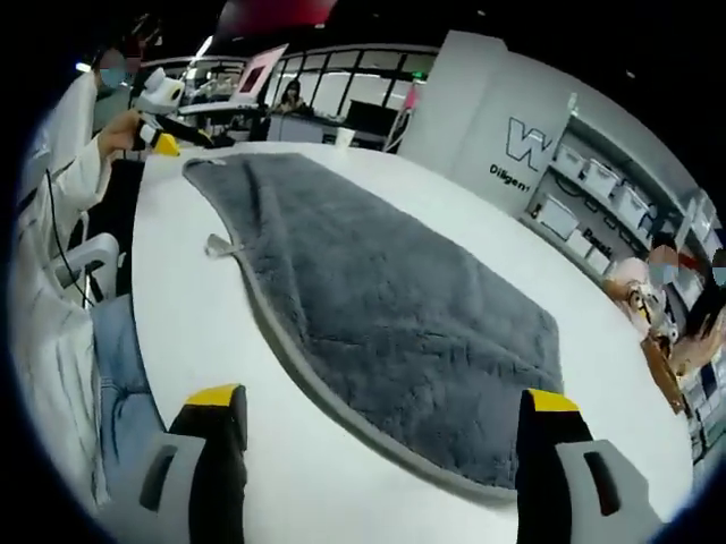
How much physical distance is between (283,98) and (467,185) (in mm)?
2724

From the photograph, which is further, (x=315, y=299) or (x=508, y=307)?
(x=508, y=307)

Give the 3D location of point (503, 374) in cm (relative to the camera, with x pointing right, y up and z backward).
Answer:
(11.4, -8.3, -18.1)

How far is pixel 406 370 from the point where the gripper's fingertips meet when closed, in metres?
0.042

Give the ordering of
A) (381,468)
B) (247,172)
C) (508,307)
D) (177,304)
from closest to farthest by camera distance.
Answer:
(381,468), (177,304), (508,307), (247,172)

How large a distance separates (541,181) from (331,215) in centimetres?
264.4

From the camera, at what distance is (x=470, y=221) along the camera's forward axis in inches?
22.68

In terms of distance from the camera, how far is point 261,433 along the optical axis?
0.106m

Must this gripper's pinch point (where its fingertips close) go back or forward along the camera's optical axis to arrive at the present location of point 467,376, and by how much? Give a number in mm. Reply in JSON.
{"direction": "forward", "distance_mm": 47}

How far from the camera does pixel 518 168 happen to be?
6.798ft

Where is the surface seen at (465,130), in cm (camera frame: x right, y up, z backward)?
(102.0, 170.7, -217.9)

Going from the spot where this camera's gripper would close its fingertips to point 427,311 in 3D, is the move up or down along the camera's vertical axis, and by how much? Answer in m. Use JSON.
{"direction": "up", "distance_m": 0.027}

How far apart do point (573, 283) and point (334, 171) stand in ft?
2.552

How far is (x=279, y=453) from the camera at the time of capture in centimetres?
10.1

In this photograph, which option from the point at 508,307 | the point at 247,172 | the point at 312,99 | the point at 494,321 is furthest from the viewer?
the point at 312,99

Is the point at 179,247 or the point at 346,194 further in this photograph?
the point at 346,194

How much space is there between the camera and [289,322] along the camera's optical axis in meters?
0.168

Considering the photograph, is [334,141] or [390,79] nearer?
[334,141]

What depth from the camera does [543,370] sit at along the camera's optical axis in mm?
206

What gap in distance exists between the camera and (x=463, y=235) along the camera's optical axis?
463mm

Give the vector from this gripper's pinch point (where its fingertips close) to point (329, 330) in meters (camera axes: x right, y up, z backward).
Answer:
(-0.045, 0.019, -0.047)

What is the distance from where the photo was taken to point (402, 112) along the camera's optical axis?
2.317 meters

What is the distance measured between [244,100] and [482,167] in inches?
99.40

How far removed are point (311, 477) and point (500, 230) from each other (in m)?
0.730

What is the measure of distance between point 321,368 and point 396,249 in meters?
0.195

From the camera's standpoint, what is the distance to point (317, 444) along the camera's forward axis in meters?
0.113

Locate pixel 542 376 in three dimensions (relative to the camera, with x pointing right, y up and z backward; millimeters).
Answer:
(168, -95, -184)
